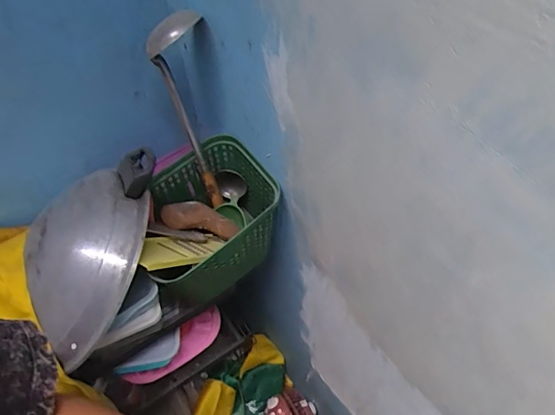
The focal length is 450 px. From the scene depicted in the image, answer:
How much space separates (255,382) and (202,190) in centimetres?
68.6

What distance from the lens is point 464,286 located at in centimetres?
42.3

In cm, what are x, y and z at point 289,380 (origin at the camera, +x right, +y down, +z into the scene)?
(3.3, 49.2, 129.2)

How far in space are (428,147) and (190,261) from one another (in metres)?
0.370

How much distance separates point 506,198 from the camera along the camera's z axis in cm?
32.8

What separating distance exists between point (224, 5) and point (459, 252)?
1.964 ft

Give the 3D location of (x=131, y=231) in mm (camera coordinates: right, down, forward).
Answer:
(-190, 32, 587)

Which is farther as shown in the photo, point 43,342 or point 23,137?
point 23,137

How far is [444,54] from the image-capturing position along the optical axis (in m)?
0.321

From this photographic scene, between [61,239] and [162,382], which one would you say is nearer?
[61,239]

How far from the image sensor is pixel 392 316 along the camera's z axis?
60.9 cm

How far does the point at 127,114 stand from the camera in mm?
837

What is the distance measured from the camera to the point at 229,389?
120.8cm

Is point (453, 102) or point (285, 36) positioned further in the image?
point (285, 36)

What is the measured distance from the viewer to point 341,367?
0.901 meters

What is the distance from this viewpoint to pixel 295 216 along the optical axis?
690 millimetres

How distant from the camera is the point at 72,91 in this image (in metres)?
0.727

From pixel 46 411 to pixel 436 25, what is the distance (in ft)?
1.383

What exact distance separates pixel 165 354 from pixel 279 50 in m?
0.588

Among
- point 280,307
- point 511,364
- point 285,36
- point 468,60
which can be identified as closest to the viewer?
point 468,60

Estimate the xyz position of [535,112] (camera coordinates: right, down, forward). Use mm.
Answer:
(157, -58, 280)

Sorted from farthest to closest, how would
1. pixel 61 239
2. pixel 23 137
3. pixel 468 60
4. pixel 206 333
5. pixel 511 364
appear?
pixel 206 333 > pixel 23 137 > pixel 61 239 > pixel 511 364 > pixel 468 60

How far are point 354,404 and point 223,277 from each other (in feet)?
1.244
